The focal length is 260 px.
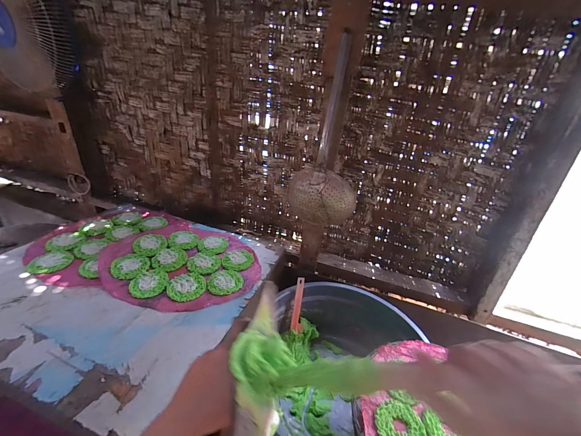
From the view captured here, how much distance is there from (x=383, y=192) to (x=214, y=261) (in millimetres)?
539

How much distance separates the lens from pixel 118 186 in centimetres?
116.9

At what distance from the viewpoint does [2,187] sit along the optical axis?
125.0 cm

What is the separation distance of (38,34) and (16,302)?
77.6 cm

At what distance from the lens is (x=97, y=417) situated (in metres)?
0.35

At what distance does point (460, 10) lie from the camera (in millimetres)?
601

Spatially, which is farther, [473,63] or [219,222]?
[219,222]

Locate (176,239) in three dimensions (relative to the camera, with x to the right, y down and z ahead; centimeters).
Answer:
(-31.4, 5.9, 71.9)

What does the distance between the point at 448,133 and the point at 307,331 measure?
0.65 m

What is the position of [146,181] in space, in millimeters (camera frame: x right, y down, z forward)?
(-599, -152, 1087)

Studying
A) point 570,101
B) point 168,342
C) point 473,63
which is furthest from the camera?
point 473,63

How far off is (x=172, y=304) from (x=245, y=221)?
0.51m

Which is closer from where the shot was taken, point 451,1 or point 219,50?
point 451,1

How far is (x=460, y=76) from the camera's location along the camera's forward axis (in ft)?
2.10

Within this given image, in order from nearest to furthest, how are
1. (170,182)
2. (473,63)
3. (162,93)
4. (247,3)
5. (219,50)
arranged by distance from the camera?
1. (473,63)
2. (247,3)
3. (219,50)
4. (162,93)
5. (170,182)

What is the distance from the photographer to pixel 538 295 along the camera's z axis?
1189mm

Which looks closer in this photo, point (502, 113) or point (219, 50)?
point (502, 113)

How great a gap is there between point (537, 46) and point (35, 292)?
3.876 ft

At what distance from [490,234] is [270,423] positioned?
0.73 metres

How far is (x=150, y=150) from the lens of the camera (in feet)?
3.28

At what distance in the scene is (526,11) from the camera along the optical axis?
560mm

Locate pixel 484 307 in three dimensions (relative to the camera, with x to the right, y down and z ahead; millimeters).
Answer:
(543, 250, 732)

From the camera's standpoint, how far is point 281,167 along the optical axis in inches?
34.13
